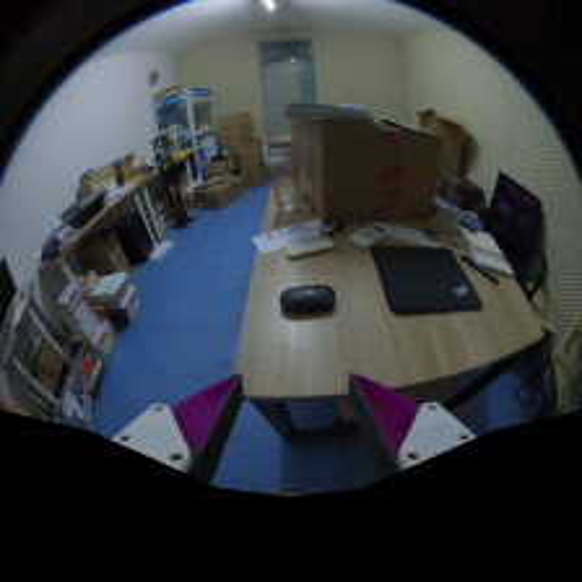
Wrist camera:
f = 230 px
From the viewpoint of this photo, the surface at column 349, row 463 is 675 mm away.
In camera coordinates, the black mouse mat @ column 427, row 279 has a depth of 449 mm.
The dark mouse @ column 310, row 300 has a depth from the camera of 403 mm.
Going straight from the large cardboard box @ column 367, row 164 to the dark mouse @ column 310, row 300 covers 411 mm.
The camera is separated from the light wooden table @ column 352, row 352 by 349 mm.
